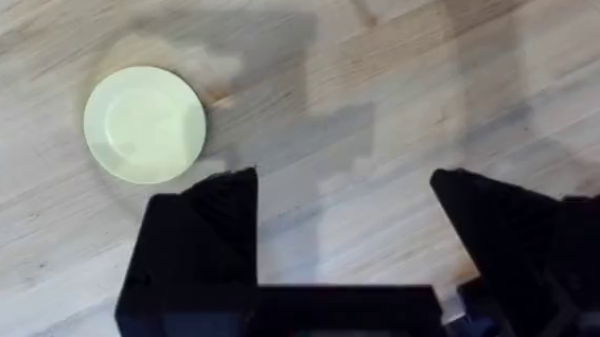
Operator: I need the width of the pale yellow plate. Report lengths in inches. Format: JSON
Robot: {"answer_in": 4.6}
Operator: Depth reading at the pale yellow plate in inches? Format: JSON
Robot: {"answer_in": 14.9}
